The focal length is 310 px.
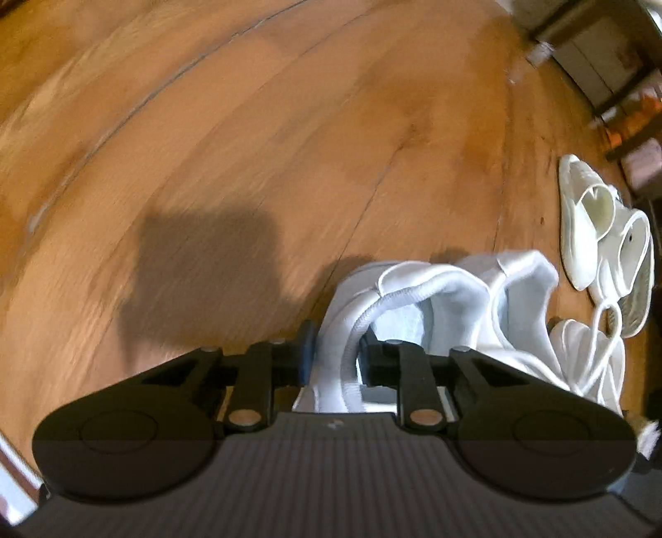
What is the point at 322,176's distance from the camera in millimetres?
236

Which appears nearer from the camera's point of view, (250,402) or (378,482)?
(378,482)

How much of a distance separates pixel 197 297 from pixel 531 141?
518 millimetres

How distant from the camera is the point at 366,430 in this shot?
58 millimetres

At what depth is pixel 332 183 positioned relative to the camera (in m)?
0.238

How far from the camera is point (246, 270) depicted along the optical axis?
198 millimetres

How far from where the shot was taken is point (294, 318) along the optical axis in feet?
0.659

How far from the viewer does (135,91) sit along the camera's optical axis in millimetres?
194

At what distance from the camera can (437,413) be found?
6.2cm

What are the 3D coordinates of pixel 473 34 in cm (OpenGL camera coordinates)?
(29.8, 48.8, -48.4)

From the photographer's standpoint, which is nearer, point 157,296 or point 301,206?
point 157,296

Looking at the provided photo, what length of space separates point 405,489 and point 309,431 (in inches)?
0.96

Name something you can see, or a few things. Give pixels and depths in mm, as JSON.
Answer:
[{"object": "wooden floor", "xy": [289, 124], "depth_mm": 238}]

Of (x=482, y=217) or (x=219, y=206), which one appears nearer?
(x=219, y=206)

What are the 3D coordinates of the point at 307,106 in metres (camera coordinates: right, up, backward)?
(-0.024, 0.137, -0.250)

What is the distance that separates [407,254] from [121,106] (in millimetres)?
271

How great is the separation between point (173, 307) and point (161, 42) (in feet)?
0.852

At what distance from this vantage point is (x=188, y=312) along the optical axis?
0.578ft
